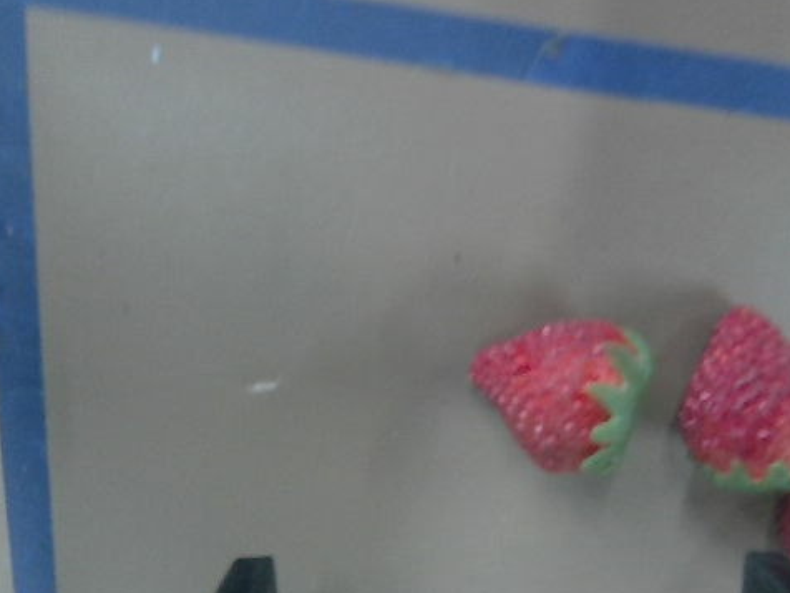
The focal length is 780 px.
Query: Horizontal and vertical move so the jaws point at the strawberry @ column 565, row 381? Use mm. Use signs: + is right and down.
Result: 10, -41
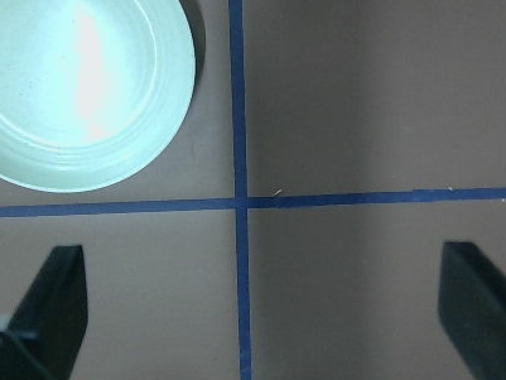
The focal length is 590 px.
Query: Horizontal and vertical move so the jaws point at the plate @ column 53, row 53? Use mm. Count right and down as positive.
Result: -140, -23
